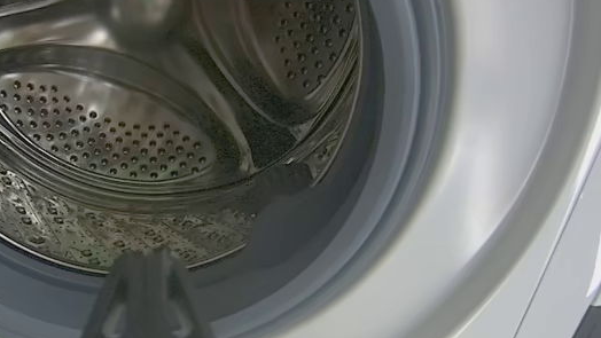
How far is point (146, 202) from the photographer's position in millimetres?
714

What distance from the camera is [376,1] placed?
293 millimetres

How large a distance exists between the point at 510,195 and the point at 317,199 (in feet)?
0.353

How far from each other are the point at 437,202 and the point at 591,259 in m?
0.097

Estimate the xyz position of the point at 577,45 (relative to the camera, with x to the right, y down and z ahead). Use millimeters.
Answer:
(126, -56, 309)

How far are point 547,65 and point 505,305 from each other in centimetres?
14.2

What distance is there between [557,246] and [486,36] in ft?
0.427

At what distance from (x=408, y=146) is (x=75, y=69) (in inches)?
17.96

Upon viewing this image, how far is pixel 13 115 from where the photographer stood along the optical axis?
64.9 centimetres

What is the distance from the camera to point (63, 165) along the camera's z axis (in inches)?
27.04

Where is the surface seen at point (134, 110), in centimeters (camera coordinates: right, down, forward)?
(-20.0, -7.3, 68.0)

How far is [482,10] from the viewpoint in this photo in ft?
1.004

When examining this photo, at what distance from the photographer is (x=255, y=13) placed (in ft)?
2.153

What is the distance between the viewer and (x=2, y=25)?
1.973ft

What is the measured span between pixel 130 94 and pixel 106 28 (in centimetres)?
8.2

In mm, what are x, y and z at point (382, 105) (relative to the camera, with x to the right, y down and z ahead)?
(40, -32, 319)

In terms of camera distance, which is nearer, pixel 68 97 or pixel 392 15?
pixel 392 15

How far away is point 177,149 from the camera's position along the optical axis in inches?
28.15

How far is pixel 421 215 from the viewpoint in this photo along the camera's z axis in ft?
1.152
